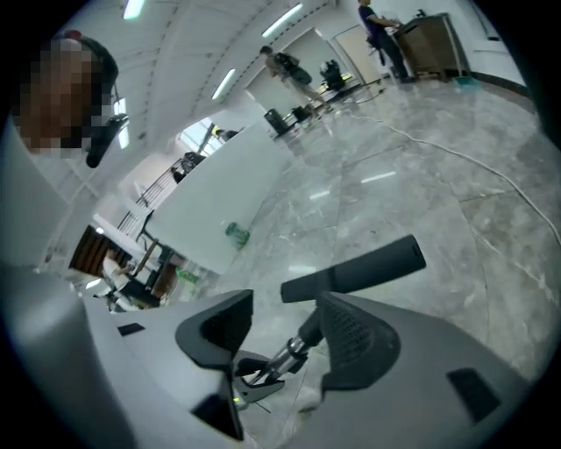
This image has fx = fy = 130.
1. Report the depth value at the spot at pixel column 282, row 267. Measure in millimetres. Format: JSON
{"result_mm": 520}
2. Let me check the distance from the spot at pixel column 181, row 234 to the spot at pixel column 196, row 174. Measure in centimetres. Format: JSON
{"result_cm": 40.1}
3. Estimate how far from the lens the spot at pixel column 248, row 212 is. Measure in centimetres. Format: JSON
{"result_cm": 101.6}
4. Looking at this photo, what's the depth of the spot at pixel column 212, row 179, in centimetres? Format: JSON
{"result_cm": 83.2}
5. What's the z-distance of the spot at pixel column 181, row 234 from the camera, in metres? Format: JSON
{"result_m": 0.673}
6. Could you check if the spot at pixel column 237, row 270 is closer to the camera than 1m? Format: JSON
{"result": true}
